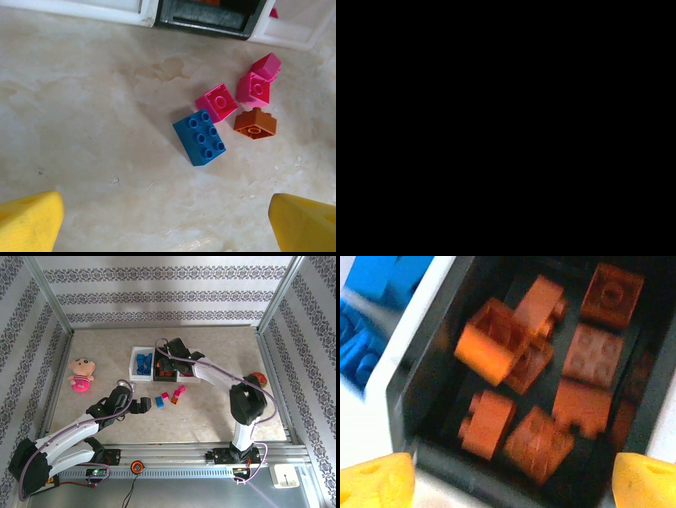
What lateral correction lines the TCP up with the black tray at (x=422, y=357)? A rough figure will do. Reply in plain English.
The lateral move that lines the hand up with the black tray at (x=422, y=357) is 4 centimeters left.
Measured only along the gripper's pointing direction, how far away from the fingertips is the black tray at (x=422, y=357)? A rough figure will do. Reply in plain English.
The forward offset of the black tray at (x=422, y=357) from the gripper's fingertips along the tool axis is 7 centimeters.
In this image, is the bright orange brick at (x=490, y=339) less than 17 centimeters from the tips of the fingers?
Yep
